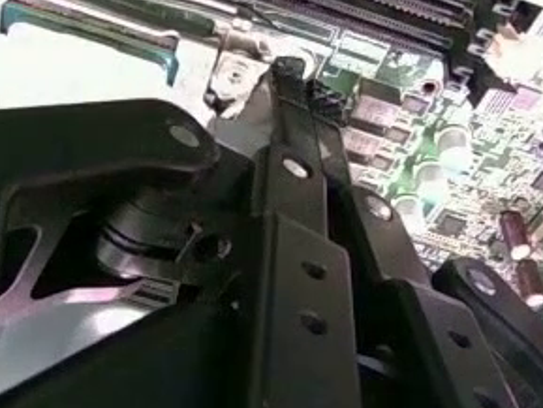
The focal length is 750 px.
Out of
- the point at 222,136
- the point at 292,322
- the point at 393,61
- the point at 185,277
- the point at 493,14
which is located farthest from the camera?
the point at 393,61

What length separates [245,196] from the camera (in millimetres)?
115

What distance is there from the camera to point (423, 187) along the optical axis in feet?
0.623

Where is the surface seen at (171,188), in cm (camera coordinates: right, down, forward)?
(-1.4, -0.2, 10.7)

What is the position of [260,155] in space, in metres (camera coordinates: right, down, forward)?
(-0.002, -0.008, 0.125)

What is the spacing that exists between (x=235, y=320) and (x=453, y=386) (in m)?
0.025

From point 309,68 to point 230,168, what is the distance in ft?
0.195

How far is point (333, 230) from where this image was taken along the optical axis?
12.2 cm

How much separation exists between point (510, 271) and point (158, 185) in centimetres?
14.6

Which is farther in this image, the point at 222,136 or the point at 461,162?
the point at 461,162

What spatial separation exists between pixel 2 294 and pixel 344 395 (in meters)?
0.044

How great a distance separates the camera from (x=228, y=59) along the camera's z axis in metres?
0.171

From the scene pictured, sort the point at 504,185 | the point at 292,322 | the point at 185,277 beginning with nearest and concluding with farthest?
the point at 292,322
the point at 185,277
the point at 504,185

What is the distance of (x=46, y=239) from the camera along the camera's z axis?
0.312 feet

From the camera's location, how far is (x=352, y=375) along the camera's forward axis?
3.08 inches

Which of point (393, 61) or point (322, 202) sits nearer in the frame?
point (322, 202)

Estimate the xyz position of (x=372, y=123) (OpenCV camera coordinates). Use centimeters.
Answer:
(2.4, -1.9, 17.9)

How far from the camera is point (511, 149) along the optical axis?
189 mm

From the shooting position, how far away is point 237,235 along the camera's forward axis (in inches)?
4.07

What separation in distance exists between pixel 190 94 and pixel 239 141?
0.052m

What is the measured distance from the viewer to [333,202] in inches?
5.06

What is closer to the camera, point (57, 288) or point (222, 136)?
point (57, 288)

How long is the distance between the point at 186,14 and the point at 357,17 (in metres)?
0.038
